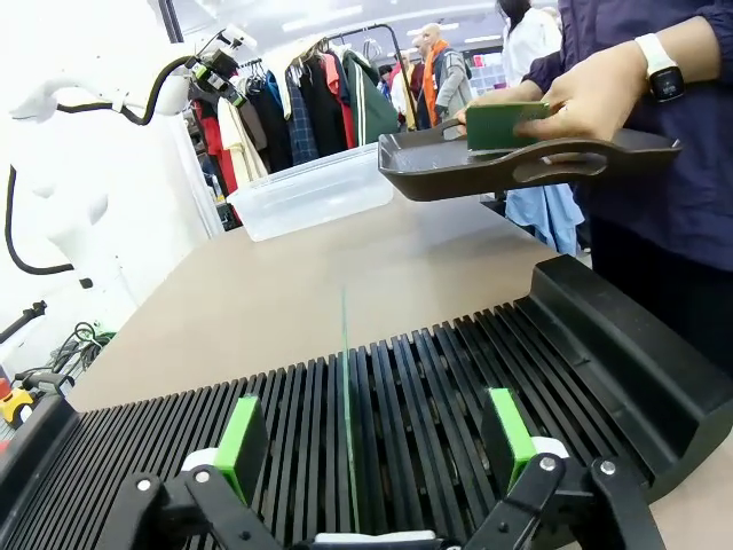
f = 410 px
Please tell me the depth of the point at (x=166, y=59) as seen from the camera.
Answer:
about 751 mm
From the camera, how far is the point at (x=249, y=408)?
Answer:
about 131 mm
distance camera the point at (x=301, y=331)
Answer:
about 388 mm
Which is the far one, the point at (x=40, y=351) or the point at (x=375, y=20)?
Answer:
the point at (x=375, y=20)
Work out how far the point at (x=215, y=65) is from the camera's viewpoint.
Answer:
about 713 mm
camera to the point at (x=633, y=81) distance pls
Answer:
about 297 mm
